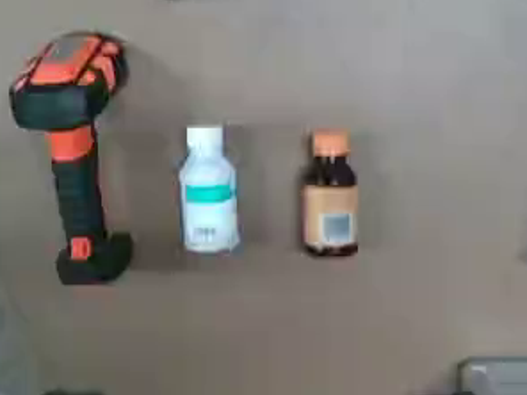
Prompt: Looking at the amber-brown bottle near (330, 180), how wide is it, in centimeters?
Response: Around 4.3 centimeters, I'd say.

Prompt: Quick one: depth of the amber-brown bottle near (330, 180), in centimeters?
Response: It's roughly 54.8 centimeters from the lens.

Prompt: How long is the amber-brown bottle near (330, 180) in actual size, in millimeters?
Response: around 99 millimeters

